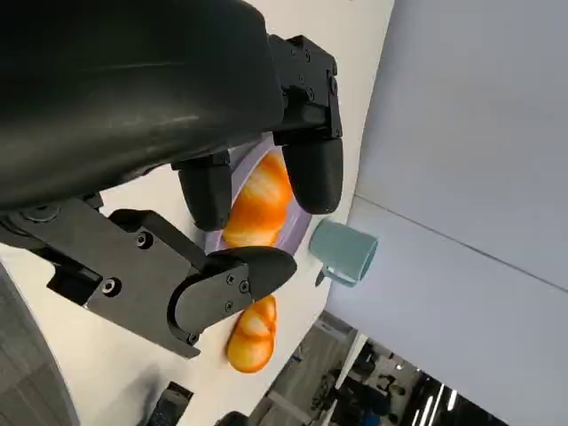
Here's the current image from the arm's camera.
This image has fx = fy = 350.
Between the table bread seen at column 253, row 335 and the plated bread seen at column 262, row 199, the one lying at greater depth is the table bread.
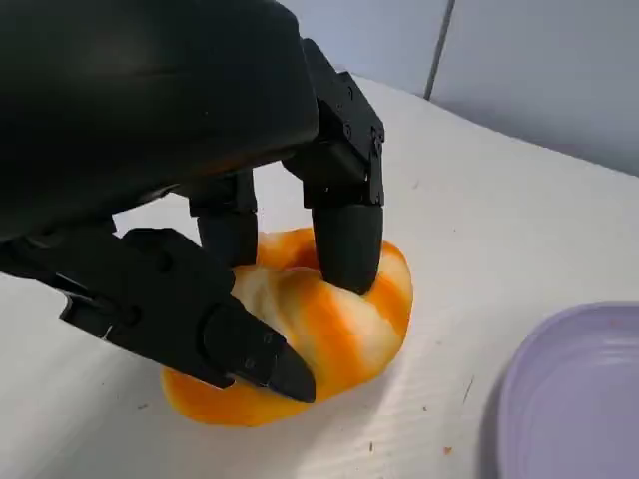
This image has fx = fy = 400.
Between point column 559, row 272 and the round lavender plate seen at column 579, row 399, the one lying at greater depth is point column 559, row 272.
